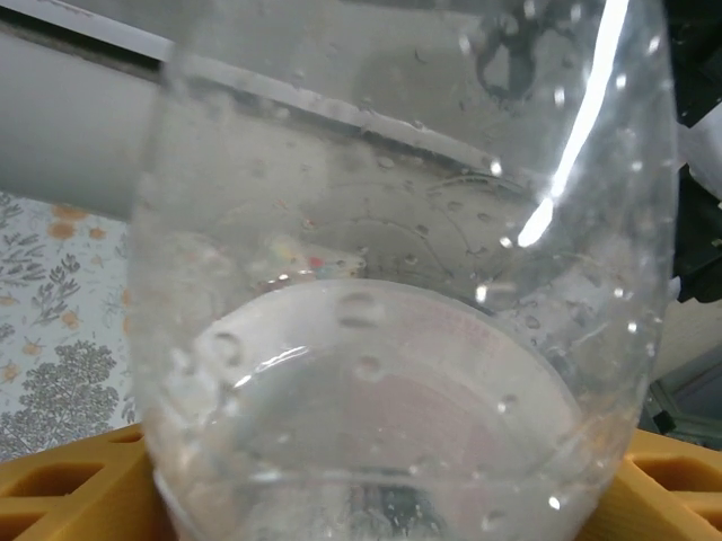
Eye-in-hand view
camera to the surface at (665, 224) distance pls About 36.7 centimeters from the camera.
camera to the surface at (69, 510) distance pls About 5.8 centimeters from the camera.
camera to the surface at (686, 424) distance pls About 70.7 centimeters from the camera.
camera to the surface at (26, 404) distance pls About 39.8 centimeters from the camera.
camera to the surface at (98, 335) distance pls About 46.9 centimeters from the camera.
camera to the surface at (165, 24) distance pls About 53.8 centimeters from the camera.
